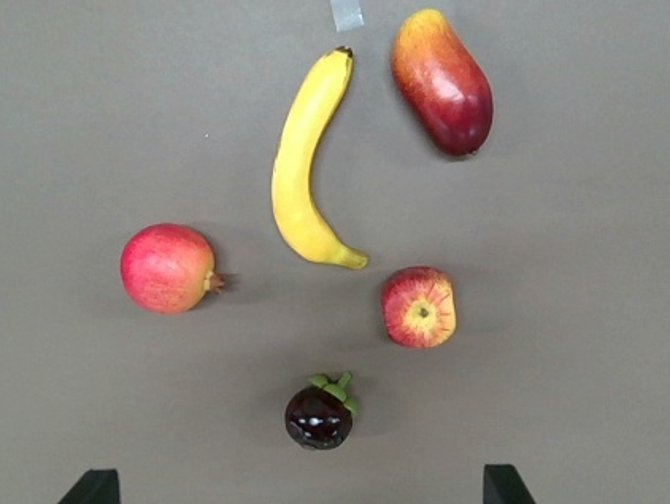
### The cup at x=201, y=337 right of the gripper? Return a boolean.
No cup in view.

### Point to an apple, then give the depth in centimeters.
x=419, y=306, 51.0 cm

